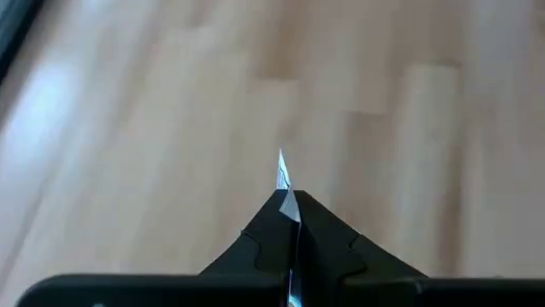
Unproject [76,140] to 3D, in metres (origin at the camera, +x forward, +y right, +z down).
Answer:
(0.284, -0.168, -0.011)

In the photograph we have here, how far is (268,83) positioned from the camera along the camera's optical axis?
274 mm

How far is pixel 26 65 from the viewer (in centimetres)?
32.5

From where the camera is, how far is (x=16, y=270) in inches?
9.87

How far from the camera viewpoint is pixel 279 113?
26.3cm

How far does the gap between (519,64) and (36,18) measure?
443 millimetres

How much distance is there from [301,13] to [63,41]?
23.6 cm

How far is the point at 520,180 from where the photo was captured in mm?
219

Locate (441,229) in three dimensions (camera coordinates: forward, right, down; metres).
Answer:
(0.216, 0.107, 0.048)

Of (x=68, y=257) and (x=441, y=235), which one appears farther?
(x=68, y=257)

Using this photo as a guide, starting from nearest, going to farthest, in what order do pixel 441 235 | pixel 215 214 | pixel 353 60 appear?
pixel 441 235 → pixel 215 214 → pixel 353 60

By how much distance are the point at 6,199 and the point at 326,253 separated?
31.0 centimetres

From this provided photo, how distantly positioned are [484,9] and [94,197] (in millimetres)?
341

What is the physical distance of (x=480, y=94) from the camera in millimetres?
243

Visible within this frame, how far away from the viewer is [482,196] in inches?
8.63

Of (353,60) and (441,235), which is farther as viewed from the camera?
(353,60)

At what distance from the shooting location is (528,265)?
0.202 m
